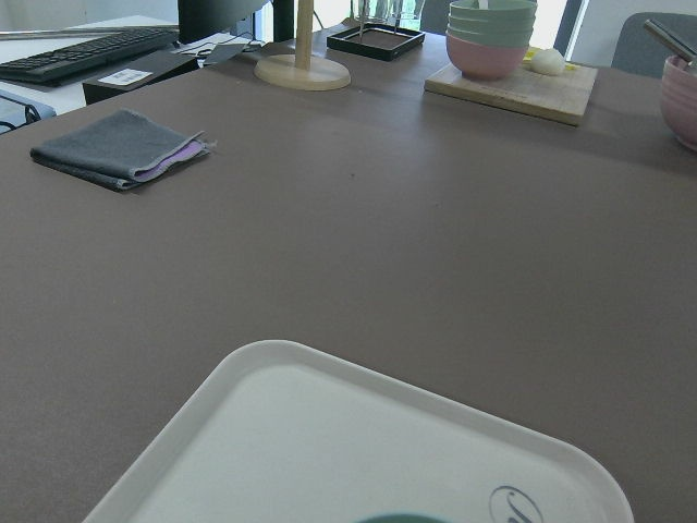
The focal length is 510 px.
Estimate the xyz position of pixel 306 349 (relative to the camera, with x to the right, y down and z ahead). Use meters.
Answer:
(-0.026, 0.051, 0.305)

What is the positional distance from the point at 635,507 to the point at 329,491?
0.154m

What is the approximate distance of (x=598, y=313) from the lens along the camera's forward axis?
0.378m

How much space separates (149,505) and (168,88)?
58.8 centimetres

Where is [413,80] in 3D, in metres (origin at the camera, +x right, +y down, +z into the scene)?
(0.105, -0.301, 0.826)

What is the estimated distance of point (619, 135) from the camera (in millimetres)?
705

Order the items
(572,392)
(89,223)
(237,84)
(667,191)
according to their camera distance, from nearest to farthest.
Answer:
(572,392) < (89,223) < (667,191) < (237,84)

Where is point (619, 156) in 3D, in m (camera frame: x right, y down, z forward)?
(0.341, -0.137, 0.640)

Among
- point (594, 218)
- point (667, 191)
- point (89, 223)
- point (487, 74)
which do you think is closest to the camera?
point (89, 223)

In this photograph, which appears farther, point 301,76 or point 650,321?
point 301,76

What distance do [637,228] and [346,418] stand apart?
37.4 centimetres

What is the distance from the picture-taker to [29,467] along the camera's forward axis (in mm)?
239

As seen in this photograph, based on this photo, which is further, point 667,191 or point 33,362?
point 667,191

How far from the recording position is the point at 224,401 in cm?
27.8

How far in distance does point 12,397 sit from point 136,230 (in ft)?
0.553

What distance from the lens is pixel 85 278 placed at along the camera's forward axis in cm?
35.2

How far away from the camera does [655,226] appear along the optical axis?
1.633 ft

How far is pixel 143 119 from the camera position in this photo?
0.549m

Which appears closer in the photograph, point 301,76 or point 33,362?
point 33,362

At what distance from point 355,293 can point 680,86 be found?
56.5 centimetres

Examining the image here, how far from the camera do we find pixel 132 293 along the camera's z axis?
345 mm

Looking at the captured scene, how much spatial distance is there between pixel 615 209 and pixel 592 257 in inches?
4.37

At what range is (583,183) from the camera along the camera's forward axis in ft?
1.843
